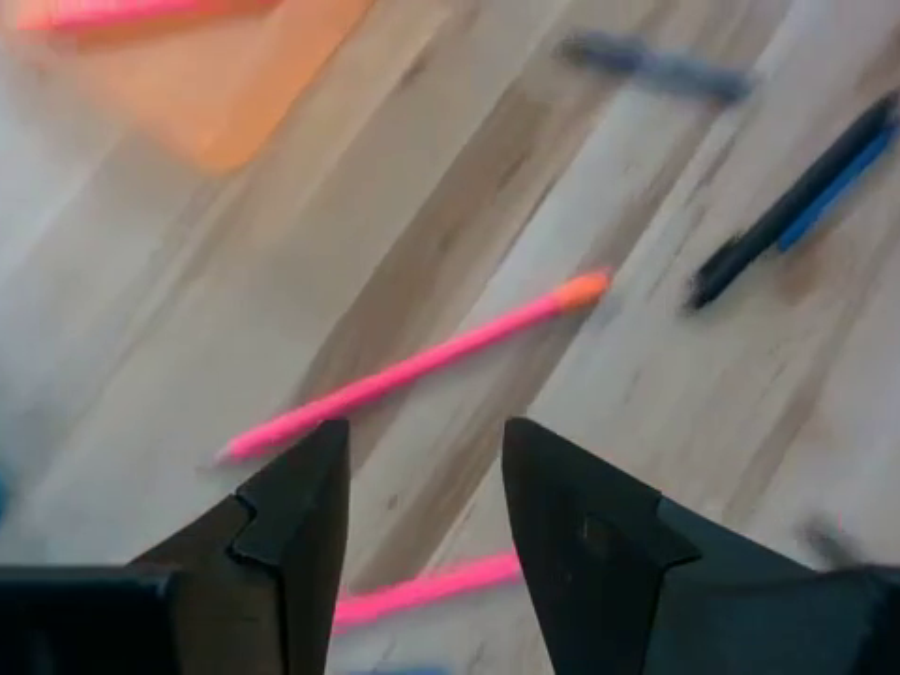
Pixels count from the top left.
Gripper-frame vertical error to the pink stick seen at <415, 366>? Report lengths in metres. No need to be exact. 0.04 meters down.
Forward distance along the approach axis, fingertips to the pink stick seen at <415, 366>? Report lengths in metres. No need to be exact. Approximately 0.15 meters.
